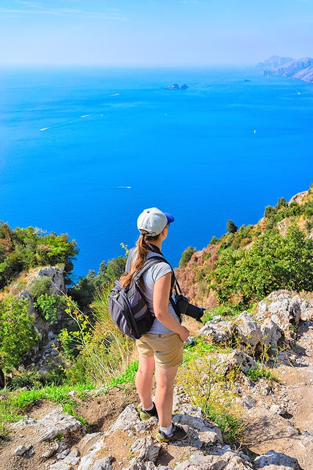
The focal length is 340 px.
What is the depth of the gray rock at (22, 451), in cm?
280.7
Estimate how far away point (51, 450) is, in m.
2.85
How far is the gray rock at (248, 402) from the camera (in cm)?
373.6
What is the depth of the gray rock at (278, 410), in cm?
370.1
